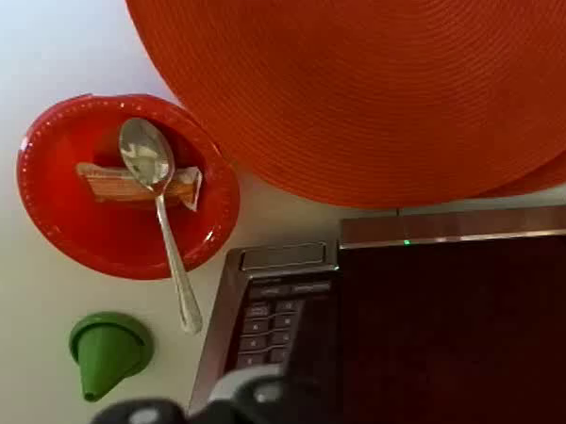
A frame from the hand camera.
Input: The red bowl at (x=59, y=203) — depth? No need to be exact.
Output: 0.54 m
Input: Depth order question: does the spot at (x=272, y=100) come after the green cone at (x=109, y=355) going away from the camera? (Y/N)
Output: N
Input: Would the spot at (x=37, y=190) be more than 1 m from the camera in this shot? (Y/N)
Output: N
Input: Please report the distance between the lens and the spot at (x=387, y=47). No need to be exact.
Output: 0.49 m
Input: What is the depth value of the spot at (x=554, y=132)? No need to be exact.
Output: 0.52 m
